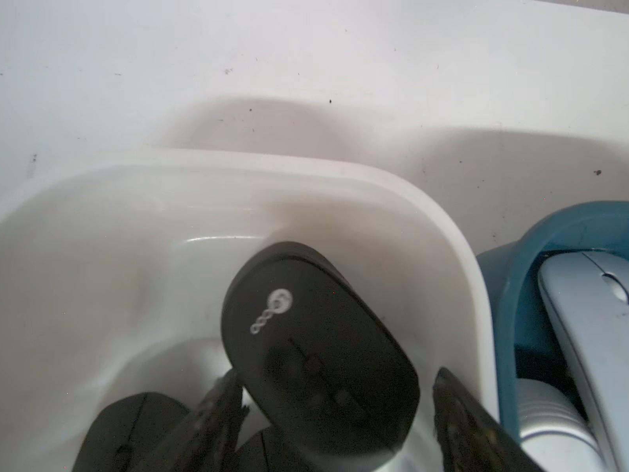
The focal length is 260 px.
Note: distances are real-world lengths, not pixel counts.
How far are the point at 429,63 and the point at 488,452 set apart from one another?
0.650 feet

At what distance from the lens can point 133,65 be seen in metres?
0.170

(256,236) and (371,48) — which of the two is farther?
(371,48)

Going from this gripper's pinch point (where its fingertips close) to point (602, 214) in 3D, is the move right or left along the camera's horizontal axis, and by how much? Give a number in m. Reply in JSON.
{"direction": "right", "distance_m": 0.097}

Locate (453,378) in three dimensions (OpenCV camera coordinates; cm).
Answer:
(4.6, 4.4, 8.4)

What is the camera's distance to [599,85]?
17.3 centimetres

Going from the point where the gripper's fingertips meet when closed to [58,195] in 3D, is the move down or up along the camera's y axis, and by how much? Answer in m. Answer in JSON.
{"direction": "up", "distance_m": 0.061}

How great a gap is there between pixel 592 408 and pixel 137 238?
21.0 cm

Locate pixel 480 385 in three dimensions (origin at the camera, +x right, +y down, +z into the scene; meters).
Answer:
(0.051, 0.043, 0.078)

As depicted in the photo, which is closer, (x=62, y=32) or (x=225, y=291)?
(x=225, y=291)

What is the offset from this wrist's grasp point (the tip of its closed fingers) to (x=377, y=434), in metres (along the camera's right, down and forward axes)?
(0.013, 0.013, -0.009)

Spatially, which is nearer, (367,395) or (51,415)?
(367,395)

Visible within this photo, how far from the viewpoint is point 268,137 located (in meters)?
0.162

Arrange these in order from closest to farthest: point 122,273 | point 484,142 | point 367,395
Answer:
point 367,395 < point 122,273 < point 484,142

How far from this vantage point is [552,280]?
127 mm

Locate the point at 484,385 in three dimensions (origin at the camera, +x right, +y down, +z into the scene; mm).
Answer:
(52, 43, 78)

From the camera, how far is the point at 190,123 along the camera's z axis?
0.538ft

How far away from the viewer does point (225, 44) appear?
173 millimetres

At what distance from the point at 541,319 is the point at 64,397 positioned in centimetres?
23.0

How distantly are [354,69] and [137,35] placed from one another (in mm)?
138

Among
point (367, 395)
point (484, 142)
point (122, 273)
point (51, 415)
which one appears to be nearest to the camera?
point (367, 395)

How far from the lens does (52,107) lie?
164mm

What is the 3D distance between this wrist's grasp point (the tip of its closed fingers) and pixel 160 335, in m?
0.096

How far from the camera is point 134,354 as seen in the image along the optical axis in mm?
139

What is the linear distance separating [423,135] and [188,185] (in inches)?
5.45

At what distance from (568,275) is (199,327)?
0.624ft

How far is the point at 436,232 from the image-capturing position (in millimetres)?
88
